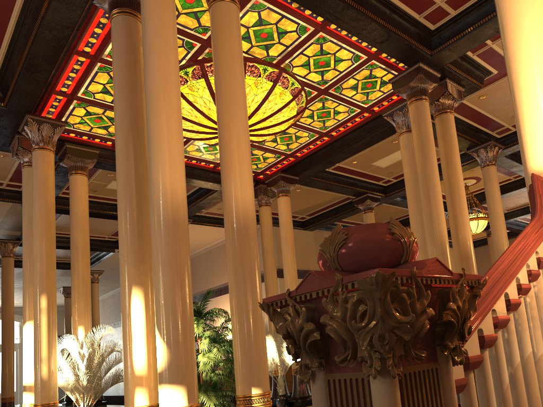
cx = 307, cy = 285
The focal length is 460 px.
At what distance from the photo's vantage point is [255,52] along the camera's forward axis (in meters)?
7.50

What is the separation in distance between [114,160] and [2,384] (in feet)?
28.3

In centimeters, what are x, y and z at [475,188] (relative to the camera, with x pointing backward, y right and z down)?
(-1582, 570, -332)

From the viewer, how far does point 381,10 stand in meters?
6.74

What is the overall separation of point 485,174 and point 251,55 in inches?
263

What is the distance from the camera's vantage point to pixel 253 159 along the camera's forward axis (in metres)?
11.5

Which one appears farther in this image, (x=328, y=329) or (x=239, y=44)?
(x=239, y=44)

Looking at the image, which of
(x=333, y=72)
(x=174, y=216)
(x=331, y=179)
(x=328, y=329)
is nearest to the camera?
(x=328, y=329)

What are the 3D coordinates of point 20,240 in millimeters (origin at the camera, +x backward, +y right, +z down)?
(-14996, -9352, -1473)

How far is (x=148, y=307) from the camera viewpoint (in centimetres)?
488

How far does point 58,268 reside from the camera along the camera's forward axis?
19532 mm

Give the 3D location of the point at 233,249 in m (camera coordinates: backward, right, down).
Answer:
(-4.85, -0.79, -0.38)

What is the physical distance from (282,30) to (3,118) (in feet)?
16.8

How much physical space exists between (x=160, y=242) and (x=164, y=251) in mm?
90

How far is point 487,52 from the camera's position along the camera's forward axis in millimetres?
8205

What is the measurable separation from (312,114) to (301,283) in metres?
9.14

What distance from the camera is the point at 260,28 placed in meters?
6.98

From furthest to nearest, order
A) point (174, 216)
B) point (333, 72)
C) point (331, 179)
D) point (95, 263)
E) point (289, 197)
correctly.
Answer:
point (95, 263), point (331, 179), point (289, 197), point (333, 72), point (174, 216)

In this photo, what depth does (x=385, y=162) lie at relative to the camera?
12.7 metres

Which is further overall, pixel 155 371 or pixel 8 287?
pixel 8 287

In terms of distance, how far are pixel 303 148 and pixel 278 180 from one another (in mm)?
1156

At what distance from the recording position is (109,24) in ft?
21.5

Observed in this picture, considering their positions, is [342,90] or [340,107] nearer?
[342,90]
